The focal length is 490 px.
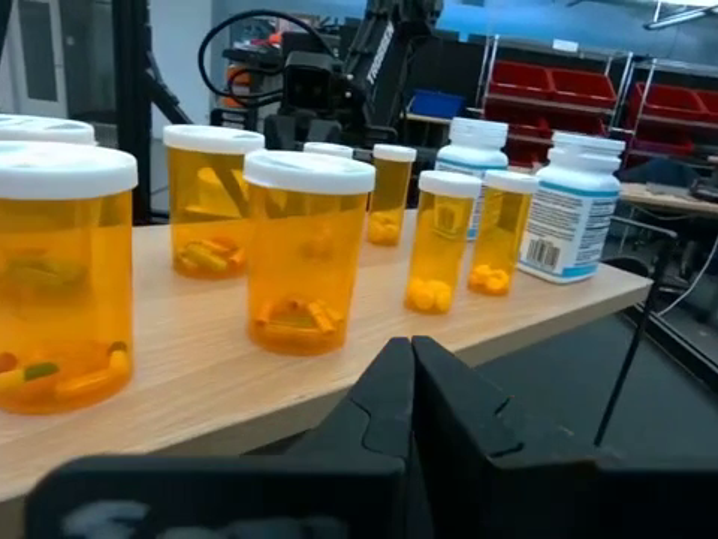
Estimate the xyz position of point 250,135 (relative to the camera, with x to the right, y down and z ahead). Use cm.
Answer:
(-5.2, -6.4, 23.0)

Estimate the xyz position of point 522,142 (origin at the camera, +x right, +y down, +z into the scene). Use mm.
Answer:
(1444, -1115, 4243)

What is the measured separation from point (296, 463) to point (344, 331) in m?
0.148

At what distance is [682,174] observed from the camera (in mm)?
3045

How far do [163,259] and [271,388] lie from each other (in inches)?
4.93

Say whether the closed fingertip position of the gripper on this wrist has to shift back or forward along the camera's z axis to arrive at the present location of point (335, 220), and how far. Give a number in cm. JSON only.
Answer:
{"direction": "forward", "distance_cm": 4.8}

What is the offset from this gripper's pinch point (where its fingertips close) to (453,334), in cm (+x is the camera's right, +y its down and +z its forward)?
(2.9, 0.8, 9.4)

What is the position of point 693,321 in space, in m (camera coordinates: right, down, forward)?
(2.106, 0.325, 3.003)

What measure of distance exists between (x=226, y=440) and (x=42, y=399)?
4.9 centimetres

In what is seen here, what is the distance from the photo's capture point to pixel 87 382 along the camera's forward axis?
0.432 ft

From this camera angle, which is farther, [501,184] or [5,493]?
[501,184]

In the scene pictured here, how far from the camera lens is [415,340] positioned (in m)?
0.103

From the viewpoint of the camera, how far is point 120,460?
0.115 feet

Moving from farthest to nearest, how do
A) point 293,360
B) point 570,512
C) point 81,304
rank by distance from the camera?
point 293,360, point 81,304, point 570,512

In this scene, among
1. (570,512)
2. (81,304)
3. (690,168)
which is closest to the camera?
(570,512)

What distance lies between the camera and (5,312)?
0.390ft

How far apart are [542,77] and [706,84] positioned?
1.691 meters

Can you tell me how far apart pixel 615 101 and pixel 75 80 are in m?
4.799

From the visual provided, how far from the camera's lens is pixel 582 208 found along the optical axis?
26.5 cm

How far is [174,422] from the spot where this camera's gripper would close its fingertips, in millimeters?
69

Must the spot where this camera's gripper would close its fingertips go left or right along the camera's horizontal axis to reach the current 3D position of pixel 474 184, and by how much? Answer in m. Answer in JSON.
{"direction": "right", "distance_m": 0.037}

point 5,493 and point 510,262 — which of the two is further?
point 510,262

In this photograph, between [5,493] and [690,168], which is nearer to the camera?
[5,493]

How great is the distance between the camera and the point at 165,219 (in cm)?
77.9

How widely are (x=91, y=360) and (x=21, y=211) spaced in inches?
1.73

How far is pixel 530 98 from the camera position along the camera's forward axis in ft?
13.438

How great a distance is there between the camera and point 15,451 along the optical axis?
0.372 ft
